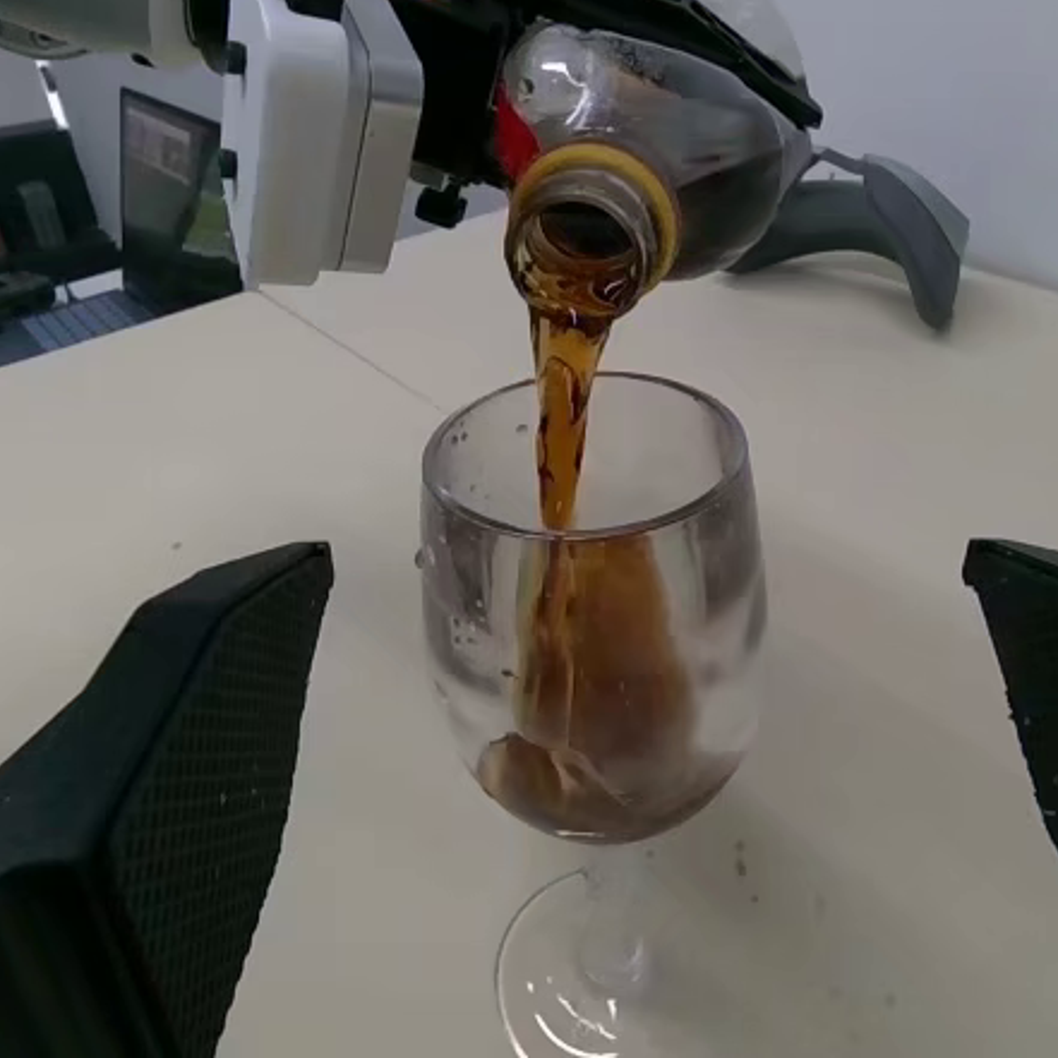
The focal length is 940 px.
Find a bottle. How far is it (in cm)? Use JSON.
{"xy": [648, 169], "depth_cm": 16.6}
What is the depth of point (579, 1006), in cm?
25.0
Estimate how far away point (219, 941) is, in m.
0.070
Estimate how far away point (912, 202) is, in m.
0.547
